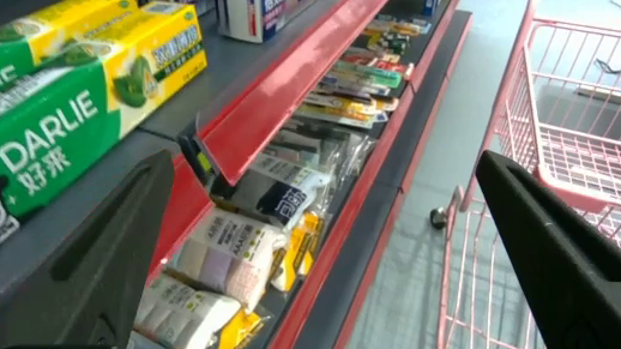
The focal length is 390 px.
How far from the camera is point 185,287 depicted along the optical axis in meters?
0.581

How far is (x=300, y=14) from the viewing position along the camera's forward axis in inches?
14.06

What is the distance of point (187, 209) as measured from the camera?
224 millimetres

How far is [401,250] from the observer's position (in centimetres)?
126.6

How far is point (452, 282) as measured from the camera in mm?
1188

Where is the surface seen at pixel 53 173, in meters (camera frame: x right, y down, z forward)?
(-0.124, -0.001, 0.189)

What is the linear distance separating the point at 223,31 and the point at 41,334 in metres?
0.298

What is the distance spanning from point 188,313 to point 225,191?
197 mm

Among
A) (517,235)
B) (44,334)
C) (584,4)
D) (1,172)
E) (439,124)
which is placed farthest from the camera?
(584,4)

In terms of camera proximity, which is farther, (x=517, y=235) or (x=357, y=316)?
(x=357, y=316)

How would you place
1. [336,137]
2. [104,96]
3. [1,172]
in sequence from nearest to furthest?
[1,172] < [104,96] < [336,137]

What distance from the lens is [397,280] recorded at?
119.0cm

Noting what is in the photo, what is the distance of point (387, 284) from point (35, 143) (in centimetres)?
111.7

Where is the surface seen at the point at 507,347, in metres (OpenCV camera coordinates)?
(0.505, 0.442, 1.019)

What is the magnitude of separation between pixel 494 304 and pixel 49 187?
1224 mm

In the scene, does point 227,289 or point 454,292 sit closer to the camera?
point 227,289

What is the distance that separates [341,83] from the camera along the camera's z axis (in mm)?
1057

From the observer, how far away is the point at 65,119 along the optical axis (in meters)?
0.190

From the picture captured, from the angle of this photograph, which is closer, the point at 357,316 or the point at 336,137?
the point at 336,137

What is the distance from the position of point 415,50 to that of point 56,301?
4.075 feet

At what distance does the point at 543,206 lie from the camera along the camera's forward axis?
101 millimetres

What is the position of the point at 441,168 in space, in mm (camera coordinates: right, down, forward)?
(503, -22, 1528)

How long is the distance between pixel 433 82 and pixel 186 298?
55.85 inches
